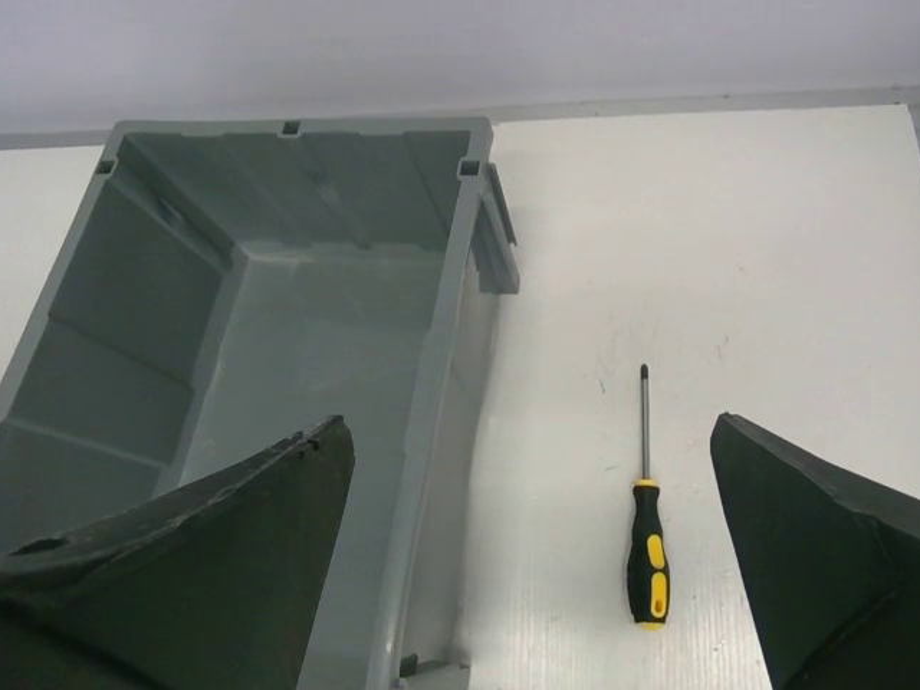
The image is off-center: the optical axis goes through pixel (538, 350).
Q1. Locate the thin shaft in 3D relative to the camera. Output x, y, z in inches, where the axes are x forward, y right, z up.
A1. (19.2, 3.3, -3.1)

Q2. so where's the black-and-yellow handle relative to the camera? x, y, z please, in inches, axes x forward, y right, z up.
A2. (17.0, 2.9, -6.0)

